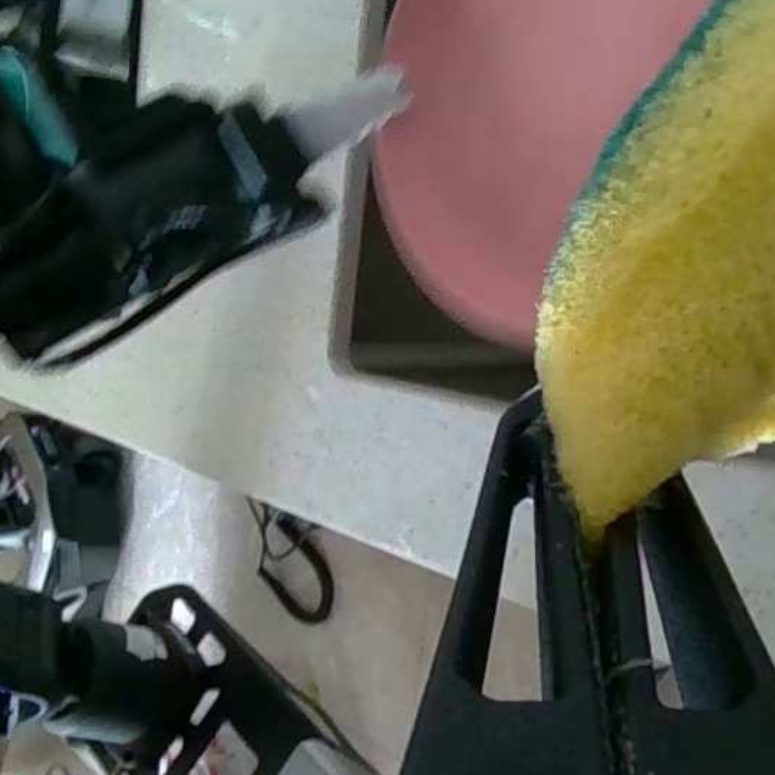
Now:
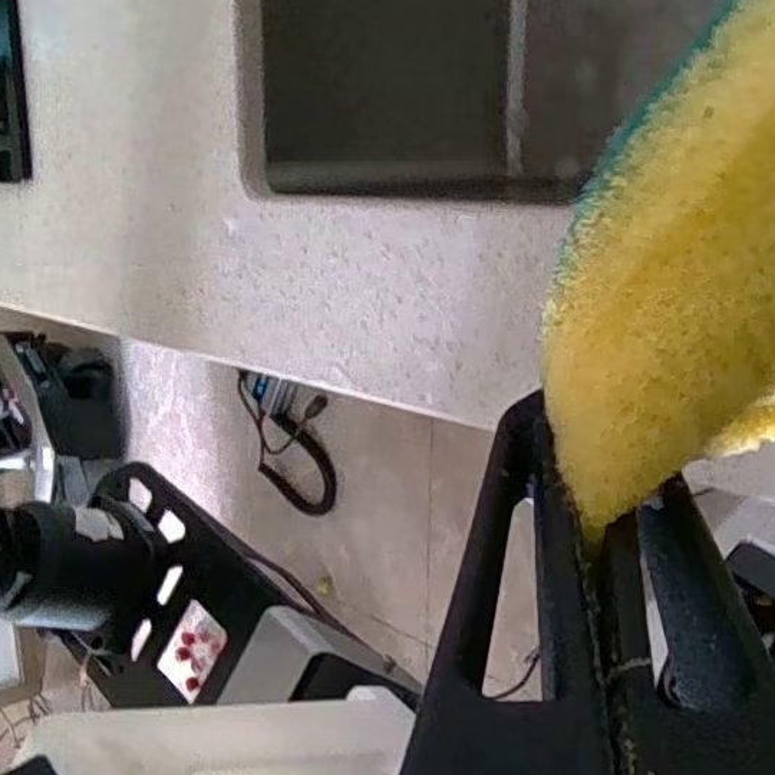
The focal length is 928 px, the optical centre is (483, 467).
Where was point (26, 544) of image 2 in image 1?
[81, 662]
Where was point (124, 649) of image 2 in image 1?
[151, 765]
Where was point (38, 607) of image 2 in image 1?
[80, 720]
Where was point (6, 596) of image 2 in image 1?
[53, 709]
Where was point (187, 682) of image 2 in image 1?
out of view
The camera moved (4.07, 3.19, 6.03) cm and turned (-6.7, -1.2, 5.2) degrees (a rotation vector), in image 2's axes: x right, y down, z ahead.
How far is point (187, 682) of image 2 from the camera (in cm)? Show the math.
Match in image 1: out of view, so can't triangulate
Depth by eye ~ 61.3 cm
